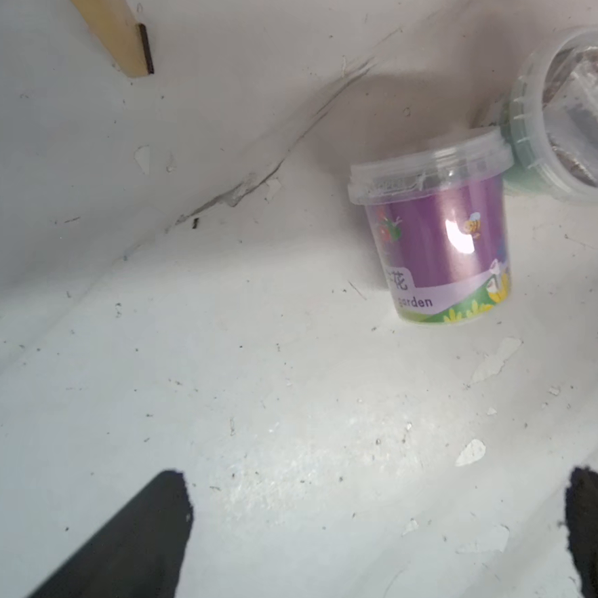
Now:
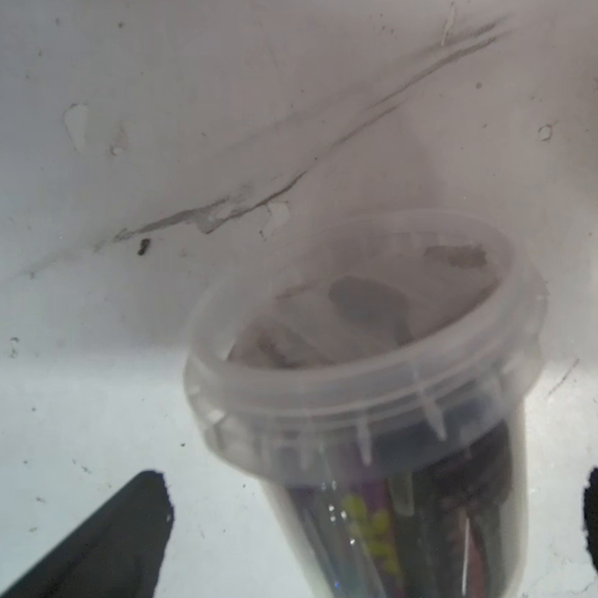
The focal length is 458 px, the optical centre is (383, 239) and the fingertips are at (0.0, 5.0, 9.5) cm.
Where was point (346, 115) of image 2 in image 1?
[300, 123]
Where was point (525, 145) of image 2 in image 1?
[399, 120]
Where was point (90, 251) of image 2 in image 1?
[162, 234]
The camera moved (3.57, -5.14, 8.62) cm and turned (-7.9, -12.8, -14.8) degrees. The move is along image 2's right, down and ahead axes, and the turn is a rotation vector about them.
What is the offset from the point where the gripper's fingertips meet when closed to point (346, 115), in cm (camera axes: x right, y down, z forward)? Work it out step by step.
Same point in image 1: (300, 123)
Lens distortion: small
With the camera's turn undone = (300, 123) rotated by (7.9, 12.8, 14.8) degrees = (443, 50)
Parallax in x = 443 − 346 = 97 px
Pixels from centre = 443 − 383 = 60 px
Depth = (focal length × move right − pixels from centre × move ahead) ÷ parallax = (458 × 3.57 − 60 × 8.62) ÷ 97 = (1635.06 − 517.2) ÷ 97 = 1117.86 ÷ 97 = 11.5 cm
Right of the camera ≈ -0.9 cm
Down from the camera ≈ -2.9 cm
Offset = (right, down, depth) − fingertips = (-0.9, -2.9, 11.5) − (0.0, 5.0, 9.5) = (-0.9, -7.9, 2.0) cm
Would closing now pinch that exact spot? no
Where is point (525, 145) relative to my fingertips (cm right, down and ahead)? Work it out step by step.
Same point in image 1: (399, 120)
Lens distortion: small, but non-square pixels can throw off triangulation
Depth by eye ≈ 12.2 cm
Right of the camera ≈ 3.8 cm
Down from the camera ≈ -2.3 cm
Offset = (right, down, depth) − fingertips = (3.8, -2.3, 12.2) − (0.0, 5.0, 9.5) = (3.8, -7.3, 2.7) cm
Would closing now pinch that exact spot? no
